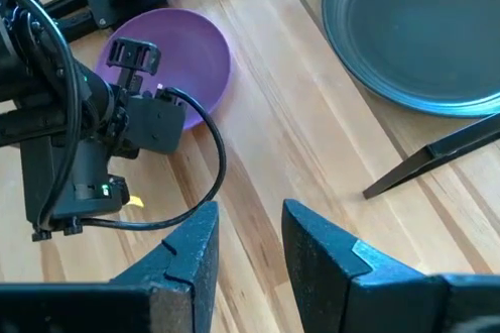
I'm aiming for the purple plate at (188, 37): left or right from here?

left

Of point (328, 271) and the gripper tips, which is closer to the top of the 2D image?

the gripper tips

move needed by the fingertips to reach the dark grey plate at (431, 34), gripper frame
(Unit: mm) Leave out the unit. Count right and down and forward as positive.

[210, -57, 266]

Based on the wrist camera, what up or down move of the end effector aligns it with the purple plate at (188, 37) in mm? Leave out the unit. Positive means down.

-52

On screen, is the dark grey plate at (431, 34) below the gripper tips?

no

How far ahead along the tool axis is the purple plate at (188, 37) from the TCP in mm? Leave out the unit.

412

